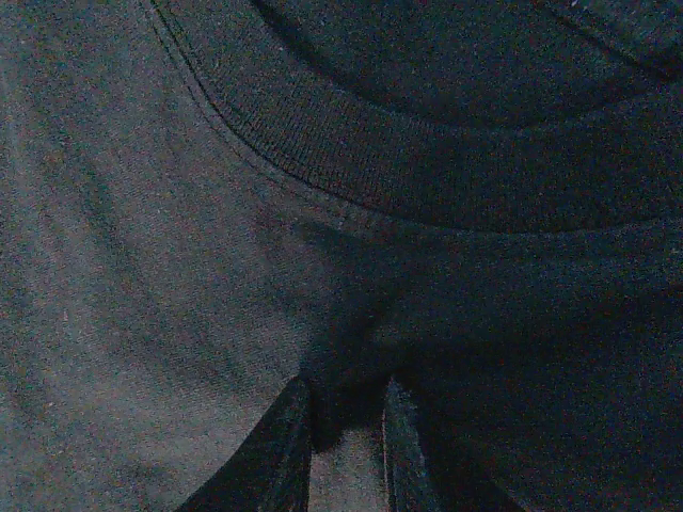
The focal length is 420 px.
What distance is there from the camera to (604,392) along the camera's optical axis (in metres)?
0.078

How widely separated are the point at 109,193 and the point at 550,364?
0.111 meters

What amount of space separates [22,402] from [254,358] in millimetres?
82

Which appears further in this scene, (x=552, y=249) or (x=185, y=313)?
(x=185, y=313)

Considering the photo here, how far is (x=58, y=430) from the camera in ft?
0.403

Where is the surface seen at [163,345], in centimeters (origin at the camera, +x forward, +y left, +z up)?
(10.7, 4.6, -2.4)

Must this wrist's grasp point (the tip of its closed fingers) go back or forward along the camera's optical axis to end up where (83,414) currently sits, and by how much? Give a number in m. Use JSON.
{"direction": "forward", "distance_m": 0.023}

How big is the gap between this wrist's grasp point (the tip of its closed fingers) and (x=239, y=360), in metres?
0.027

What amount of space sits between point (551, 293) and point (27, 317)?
0.137 meters

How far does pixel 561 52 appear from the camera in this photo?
7.7cm

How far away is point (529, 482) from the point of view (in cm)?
8.3

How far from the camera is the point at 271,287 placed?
0.311ft

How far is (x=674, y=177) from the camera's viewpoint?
2.80 inches

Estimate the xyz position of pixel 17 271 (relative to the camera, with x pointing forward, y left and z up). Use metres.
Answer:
(0.119, 0.093, -0.005)

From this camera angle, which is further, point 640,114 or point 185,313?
point 185,313

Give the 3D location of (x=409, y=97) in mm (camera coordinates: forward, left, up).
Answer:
(83, -14, 31)

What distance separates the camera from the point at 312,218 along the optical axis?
0.088m

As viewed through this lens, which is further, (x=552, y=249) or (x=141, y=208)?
(x=141, y=208)

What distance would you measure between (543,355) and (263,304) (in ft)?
0.197

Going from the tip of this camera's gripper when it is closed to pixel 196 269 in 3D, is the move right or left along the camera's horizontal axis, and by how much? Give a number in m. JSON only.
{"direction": "left", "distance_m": 0.037}

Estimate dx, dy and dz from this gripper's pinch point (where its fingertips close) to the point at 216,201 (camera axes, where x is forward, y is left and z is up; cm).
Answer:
(0.1, 3.0, 4.5)

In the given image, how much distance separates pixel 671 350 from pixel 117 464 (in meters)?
0.139

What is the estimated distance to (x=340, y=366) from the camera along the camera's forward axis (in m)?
0.090

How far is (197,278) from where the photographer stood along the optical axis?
0.102m

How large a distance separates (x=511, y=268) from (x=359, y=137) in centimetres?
4.0
